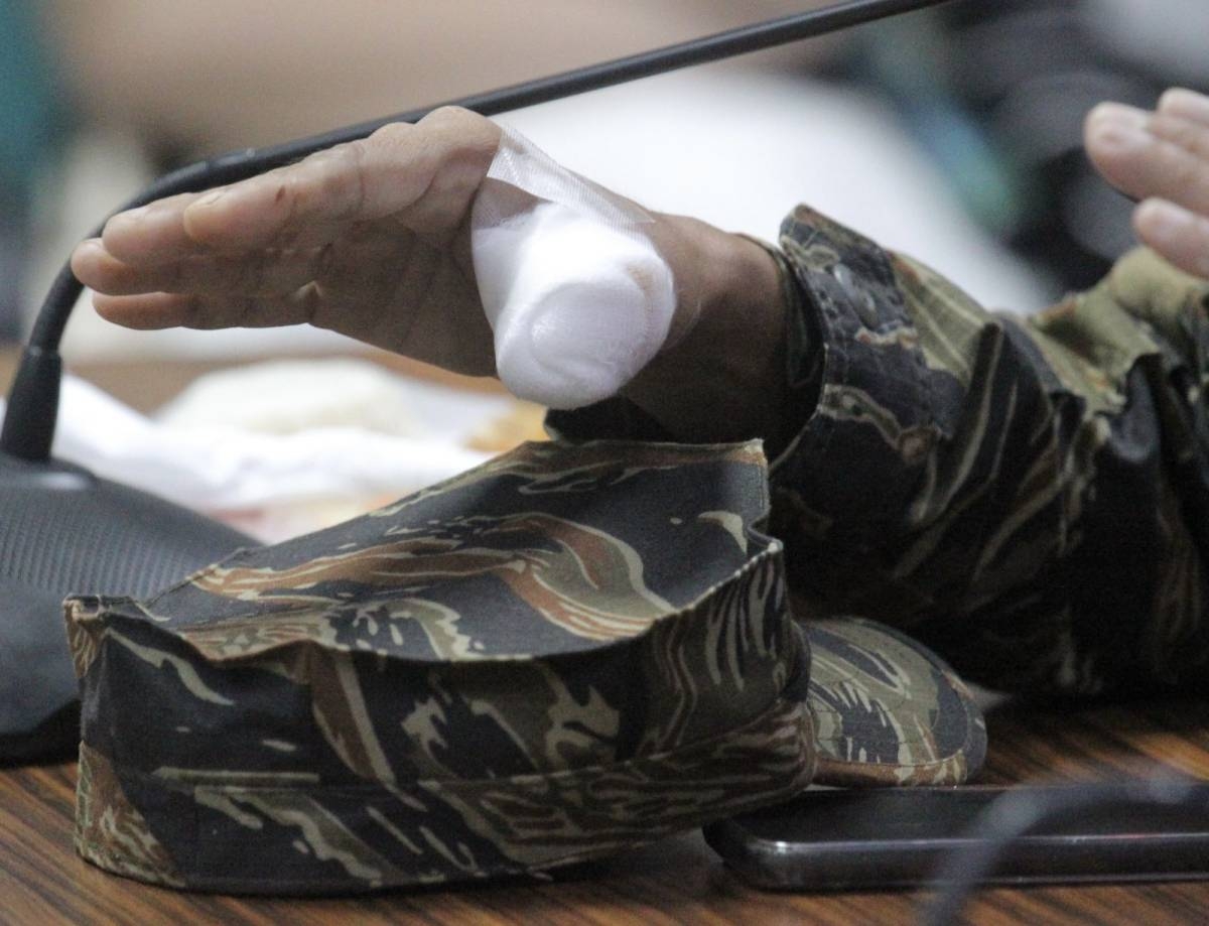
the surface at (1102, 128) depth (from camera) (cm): 86.0
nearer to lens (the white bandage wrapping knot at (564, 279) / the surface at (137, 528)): white bandage wrapping knot at (564, 279)
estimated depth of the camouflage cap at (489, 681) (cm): 58.3
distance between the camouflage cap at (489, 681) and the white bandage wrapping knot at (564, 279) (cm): 12.4
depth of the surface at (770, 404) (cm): 76.0
